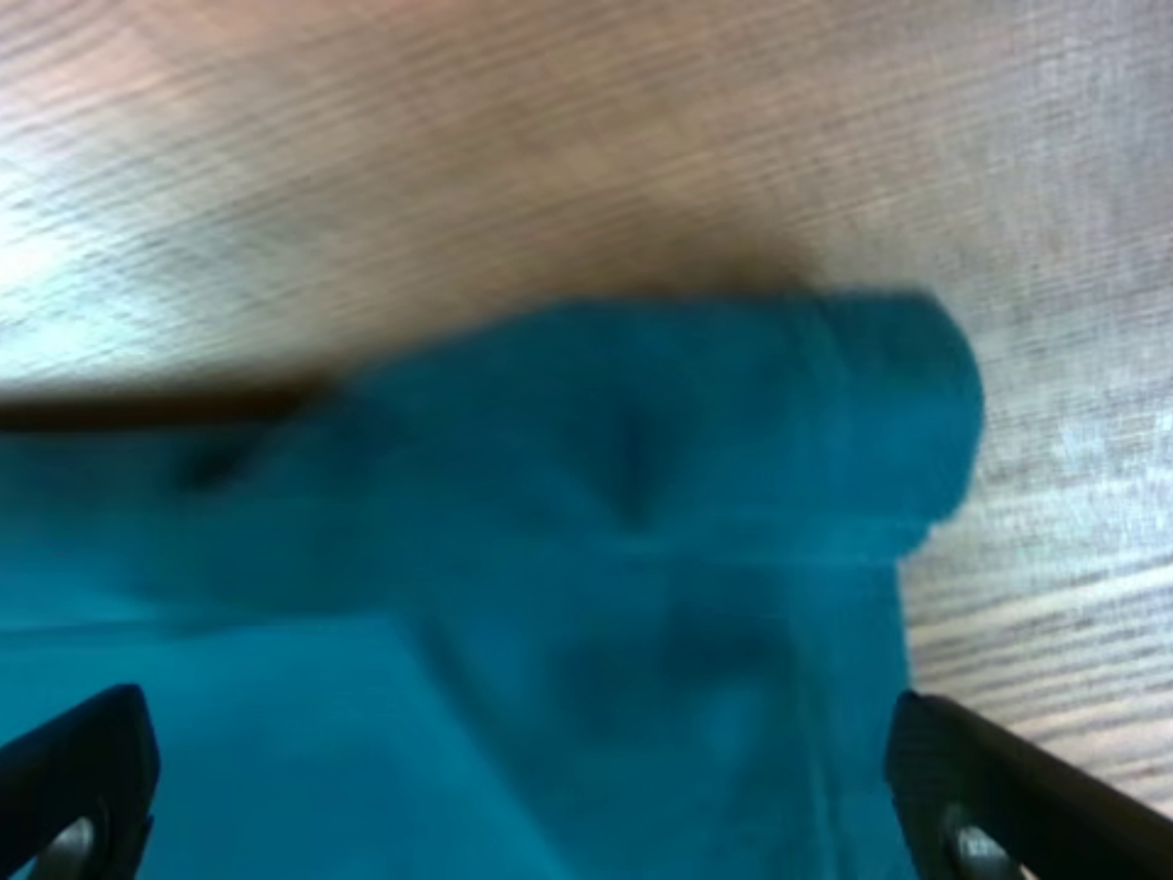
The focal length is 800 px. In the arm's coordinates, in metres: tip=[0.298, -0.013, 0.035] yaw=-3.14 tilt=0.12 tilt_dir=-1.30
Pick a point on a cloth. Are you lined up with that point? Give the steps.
Cloth: pixel (487, 602)
Where the gripper would land: (546, 563)
Gap right in the image ≈ -0.010 m
Gap up in the image ≈ -0.009 m
Image right, in the arm's axes = (cos(yaw), sin(yaw)) = (cos(-3.14), sin(-3.14)) = (-1.000, -0.002)
Image up, in the arm's axes = (-sin(yaw), cos(yaw)) = (0.002, -1.000)
Move = gap right × image right + gap up × image up = -0.010 × (-1.000, -0.002) + (-0.009) × (0.002, -1.000) = (0.010, 0.009) m
Target = tip + move = (0.298, -0.013) + (0.010, 0.009) = (0.308, -0.004) m
Distance to move = √(0.010² + 0.009²) = 0.013 m
Lined up (within 0.02 m)? 0.013 < 0.02, so yes
